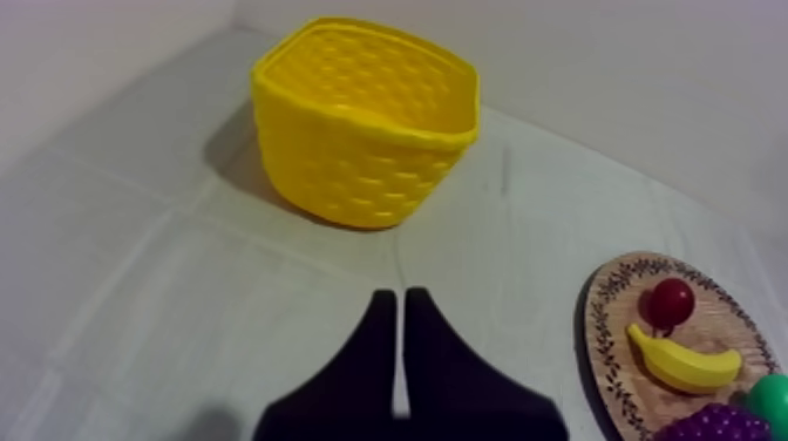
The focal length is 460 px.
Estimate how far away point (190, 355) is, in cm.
27.7
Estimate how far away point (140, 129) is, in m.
0.441
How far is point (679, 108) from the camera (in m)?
0.607
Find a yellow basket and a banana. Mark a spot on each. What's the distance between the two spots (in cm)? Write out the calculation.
Yellow basket: at (365, 94), depth ≈ 54.5 cm
Banana: at (695, 372), depth ≈ 33.4 cm
Gap in the image plane ≈ 43.2 cm
Depth gap = 54.5 − 33.4 = 21.1 cm
Distance = √(gap in the image plane² + depth gap²) = √(43.2² + 21.1²) = 48.1 cm
